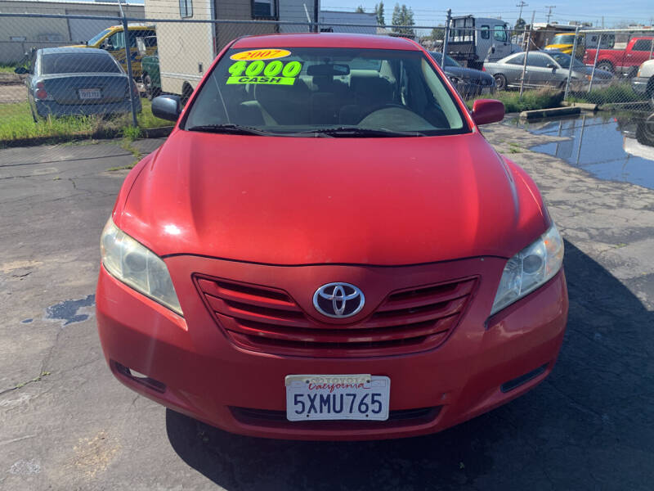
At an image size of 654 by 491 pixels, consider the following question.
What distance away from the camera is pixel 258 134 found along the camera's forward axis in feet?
9.14

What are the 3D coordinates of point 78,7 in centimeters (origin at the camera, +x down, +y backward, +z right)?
(-1366, -3002, -1427)

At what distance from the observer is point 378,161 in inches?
96.3

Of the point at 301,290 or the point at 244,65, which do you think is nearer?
the point at 301,290

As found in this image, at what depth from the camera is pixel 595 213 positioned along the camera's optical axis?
5.22m

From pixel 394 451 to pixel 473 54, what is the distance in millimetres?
20005

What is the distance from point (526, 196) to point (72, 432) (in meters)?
2.22

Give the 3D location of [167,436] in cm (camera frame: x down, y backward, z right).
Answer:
(82, -225, -69)

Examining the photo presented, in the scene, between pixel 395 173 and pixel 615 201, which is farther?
pixel 615 201

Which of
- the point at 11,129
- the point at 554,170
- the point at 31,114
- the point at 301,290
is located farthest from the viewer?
the point at 31,114

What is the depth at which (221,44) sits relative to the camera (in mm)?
9344

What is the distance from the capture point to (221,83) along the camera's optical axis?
10.7ft

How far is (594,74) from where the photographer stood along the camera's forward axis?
15477 millimetres

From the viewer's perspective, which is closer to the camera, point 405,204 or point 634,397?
point 405,204

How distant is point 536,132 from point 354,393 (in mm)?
9436

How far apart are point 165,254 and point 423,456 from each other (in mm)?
1309

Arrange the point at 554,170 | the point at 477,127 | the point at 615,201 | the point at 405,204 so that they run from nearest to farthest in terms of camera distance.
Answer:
the point at 405,204 → the point at 477,127 → the point at 615,201 → the point at 554,170

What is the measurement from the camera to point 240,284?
1.75 metres

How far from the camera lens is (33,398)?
2.46 metres

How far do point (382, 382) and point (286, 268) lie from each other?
1.63ft

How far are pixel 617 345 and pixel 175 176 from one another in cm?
253

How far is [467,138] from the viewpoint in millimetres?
2770

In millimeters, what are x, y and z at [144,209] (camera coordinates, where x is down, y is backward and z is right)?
(-141, -2064, -723)
